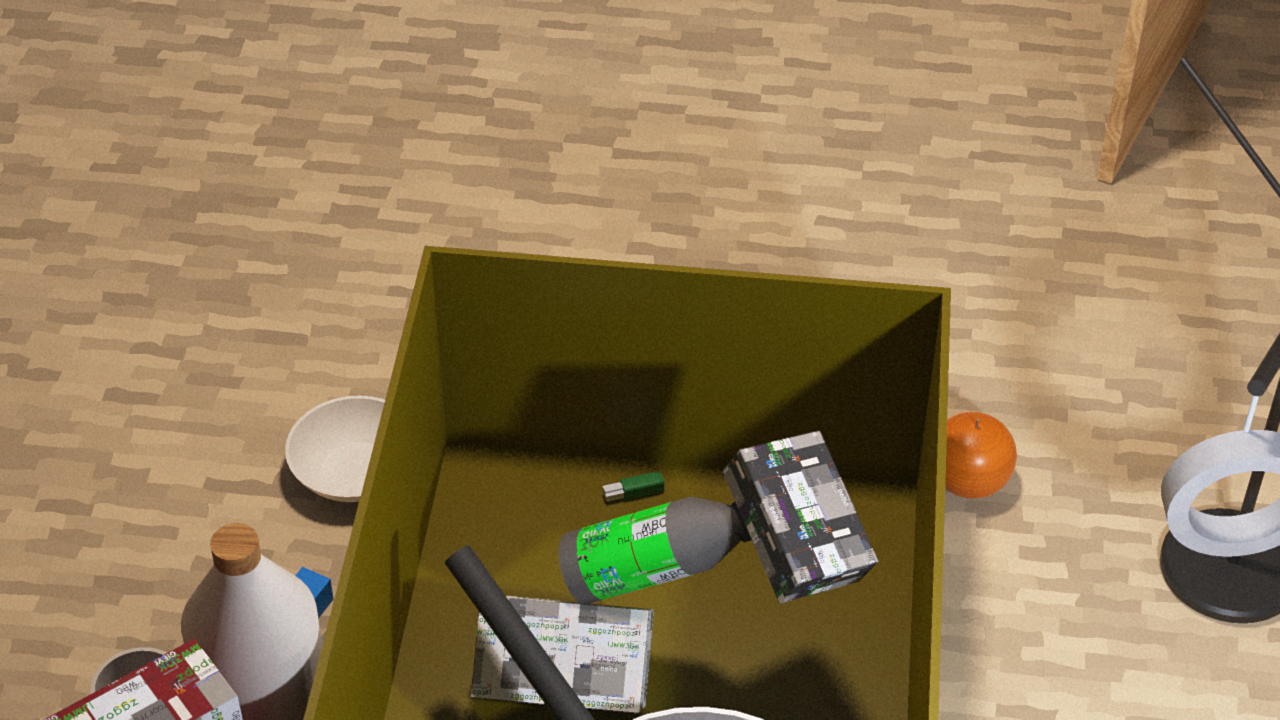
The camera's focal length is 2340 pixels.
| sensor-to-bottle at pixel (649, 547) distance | 1.66 meters |
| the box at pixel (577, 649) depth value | 1.70 meters |
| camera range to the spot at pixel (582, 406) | 1.89 meters |
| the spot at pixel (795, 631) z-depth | 1.80 meters |
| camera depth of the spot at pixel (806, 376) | 1.83 meters |
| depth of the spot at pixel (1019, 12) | 2.34 meters |
